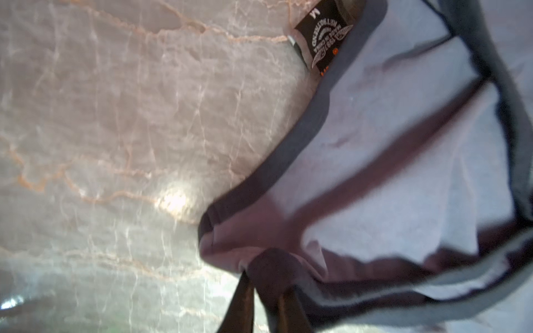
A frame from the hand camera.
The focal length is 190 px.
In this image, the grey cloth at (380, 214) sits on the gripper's right.
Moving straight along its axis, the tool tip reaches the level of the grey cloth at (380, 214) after 0.037 meters.
